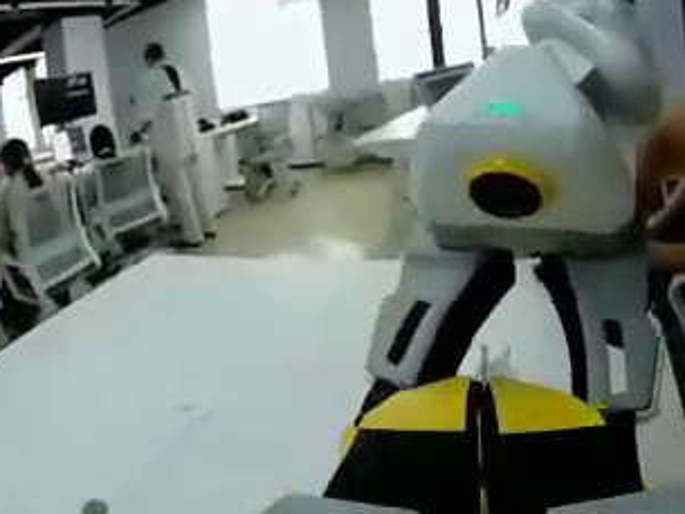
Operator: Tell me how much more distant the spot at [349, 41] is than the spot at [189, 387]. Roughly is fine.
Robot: Around 4.1 m.
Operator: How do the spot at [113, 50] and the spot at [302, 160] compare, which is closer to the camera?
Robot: The spot at [302, 160].
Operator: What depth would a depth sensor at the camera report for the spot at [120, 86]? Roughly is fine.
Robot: Around 6.0 m.
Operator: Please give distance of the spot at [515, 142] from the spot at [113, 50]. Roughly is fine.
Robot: Around 7.2 m.
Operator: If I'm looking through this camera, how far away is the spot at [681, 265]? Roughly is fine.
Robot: Around 0.8 m.
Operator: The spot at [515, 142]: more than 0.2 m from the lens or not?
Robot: No.
